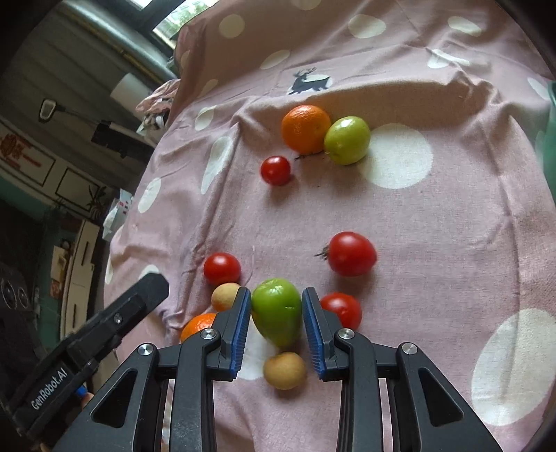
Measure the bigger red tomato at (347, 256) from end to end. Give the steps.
Actual span: about 2.7 cm
Opposite edges: (334, 272), (366, 237)
Span in the image = sqrt((366 - 334)^2 + (272 - 237)^2) = 47 px
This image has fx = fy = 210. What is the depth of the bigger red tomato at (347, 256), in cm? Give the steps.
Depth = focal length * actual span / span in the image = 210 * 2.7 / 47 = 12.1 cm
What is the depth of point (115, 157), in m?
1.35
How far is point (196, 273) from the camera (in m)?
0.17
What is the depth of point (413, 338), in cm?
9.5
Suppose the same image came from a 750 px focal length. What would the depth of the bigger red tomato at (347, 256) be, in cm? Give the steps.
Depth = focal length * actual span / span in the image = 750 * 2.7 / 47 = 43.1 cm
